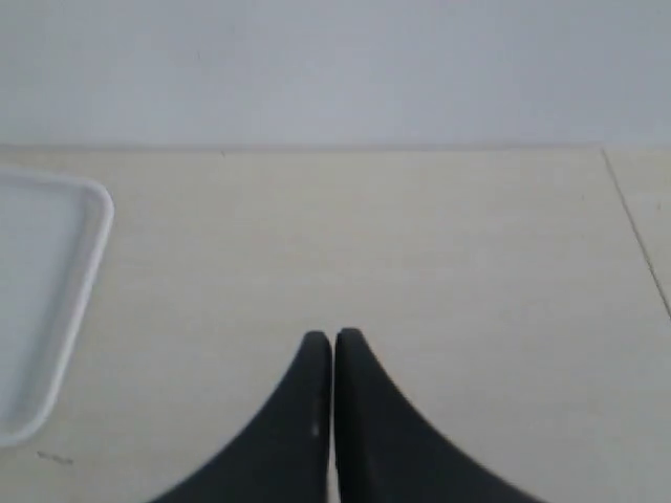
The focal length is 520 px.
Need to know how much deeper the spot at (542,252) is than the spot at (160,445).
1) 22 cm
2) 11 cm
2
the camera and the spot at (621,152) less than 20 cm apart?
1) Yes
2) No
2
Can you tell how far the spot at (356,321) is from the camera?
1) 63 cm
2) 102 cm
3) 39 cm
3
From this vantage point, how far off is the spot at (589,485)?
1) 36 cm
2) 61 cm
1
How much distance separates the camera from the spot at (548,476)?
1) 36 cm
2) 22 cm
1
Give the depth of the spot at (282,406) relative to the camera.
1) 9 cm
2) 13 cm
3) 6 cm
4) 4 cm
1
Give the 3D distance separating the spot at (282,406) and the spot at (621,152).
1) 106 cm
2) 214 cm
3) 52 cm
4) 432 cm
3
What is the Euclidean distance between the spot at (548,476) and the spot at (542,252)?
1) 18 cm
2) 35 cm
1
